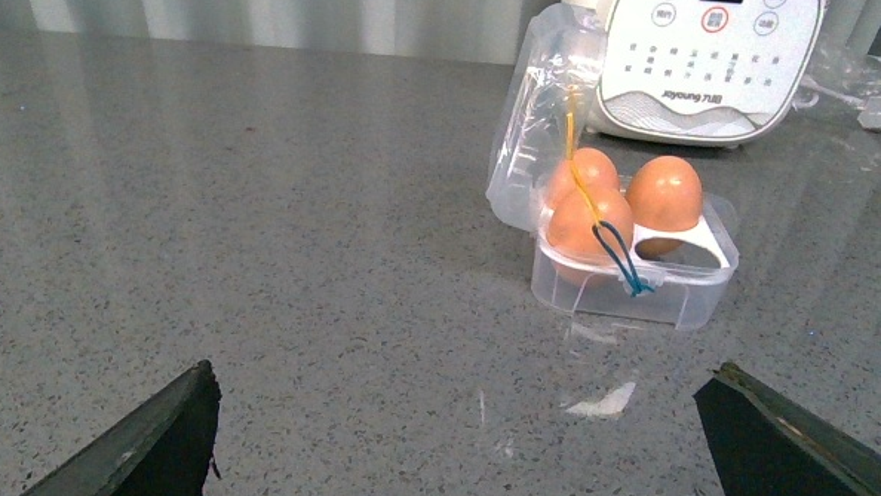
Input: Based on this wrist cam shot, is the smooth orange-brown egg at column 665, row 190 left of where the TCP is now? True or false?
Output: false
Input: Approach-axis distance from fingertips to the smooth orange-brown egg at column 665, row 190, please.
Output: about 222mm
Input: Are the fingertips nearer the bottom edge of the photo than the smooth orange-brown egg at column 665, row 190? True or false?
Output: true
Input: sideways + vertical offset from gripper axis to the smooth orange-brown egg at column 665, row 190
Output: 134mm right, 60mm down
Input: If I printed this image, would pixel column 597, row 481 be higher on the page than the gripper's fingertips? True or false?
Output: false
